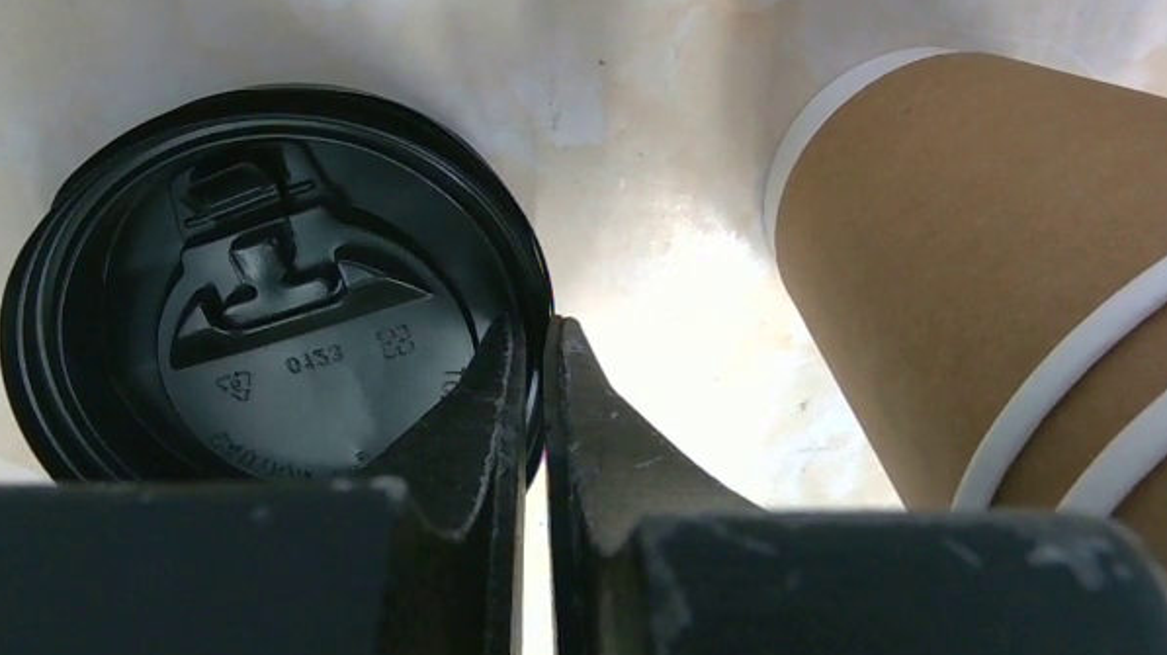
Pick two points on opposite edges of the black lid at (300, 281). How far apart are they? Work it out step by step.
True span ≈ 9.2 cm
Edges: (8, 283), (547, 280)
Apparent span = √((547 − 8)² + (283 − 280)²) = 539 px
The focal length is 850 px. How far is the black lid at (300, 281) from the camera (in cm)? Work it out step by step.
Distance from the camera = focal length × true span / apparent span = 850 × 9.2 / 539 = 14.5 cm
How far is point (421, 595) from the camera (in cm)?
4.0
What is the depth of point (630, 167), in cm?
17.4
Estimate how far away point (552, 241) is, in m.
0.179
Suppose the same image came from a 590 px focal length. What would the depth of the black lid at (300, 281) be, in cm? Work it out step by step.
Distance from the camera = focal length × true span / apparent span = 590 × 9.2 / 539 = 10.1 cm
